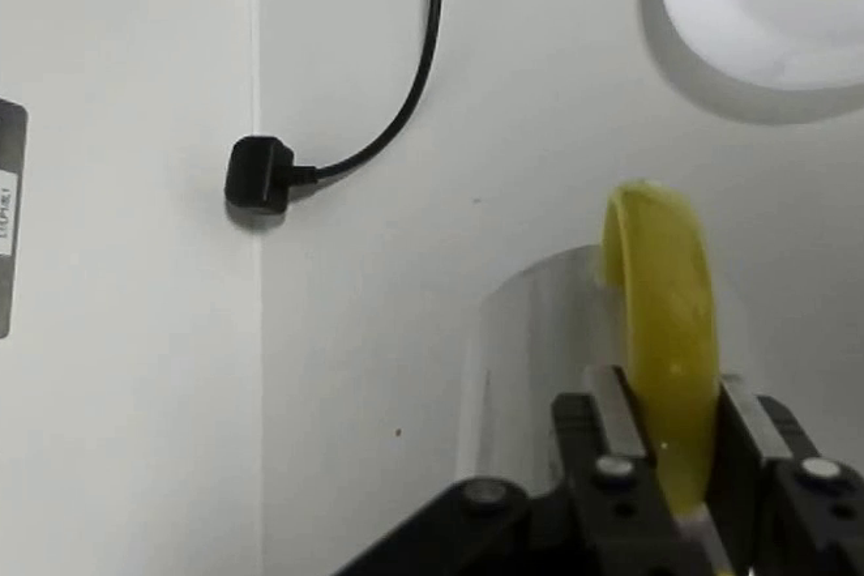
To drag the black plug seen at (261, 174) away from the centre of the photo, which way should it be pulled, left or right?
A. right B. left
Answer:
B
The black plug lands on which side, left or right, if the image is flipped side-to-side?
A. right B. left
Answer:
A
